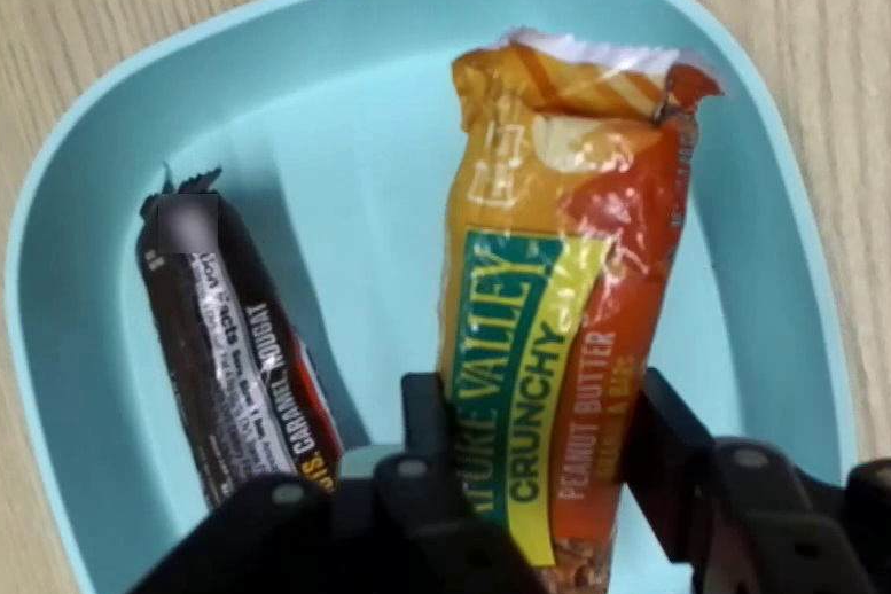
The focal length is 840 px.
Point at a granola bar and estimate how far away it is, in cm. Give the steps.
Position in the image: (555, 265)
Edges: (444, 287), (653, 334)
Size in the image = √((653 − 444)² + (334 − 287)²) = 214 px
Actual size ≈ 3.7 cm
Depth = focal length × actual size / size in the image = 840 × 3.7 / 214 = 14.5 cm
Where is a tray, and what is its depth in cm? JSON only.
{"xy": [374, 208], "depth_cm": 21.8}
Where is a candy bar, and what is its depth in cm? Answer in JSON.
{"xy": [242, 367], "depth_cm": 19.8}
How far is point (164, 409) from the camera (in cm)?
23.3
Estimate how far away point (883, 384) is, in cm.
20.4
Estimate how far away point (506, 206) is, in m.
0.14
